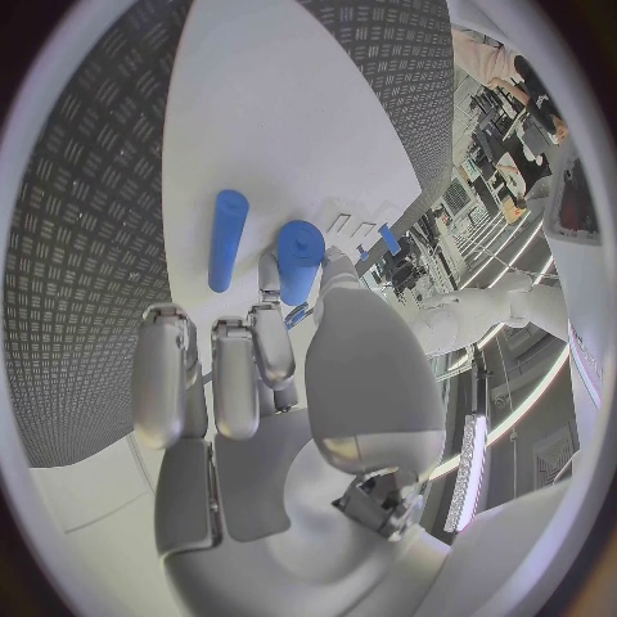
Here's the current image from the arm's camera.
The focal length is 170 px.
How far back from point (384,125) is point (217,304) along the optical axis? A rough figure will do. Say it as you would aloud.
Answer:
Six centimetres
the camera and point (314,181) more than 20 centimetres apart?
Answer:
Nope
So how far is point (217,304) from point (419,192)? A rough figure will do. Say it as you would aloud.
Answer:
Thirty-six centimetres
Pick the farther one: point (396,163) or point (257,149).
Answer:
Point (396,163)
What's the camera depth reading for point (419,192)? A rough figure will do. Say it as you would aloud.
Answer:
Twenty-six centimetres
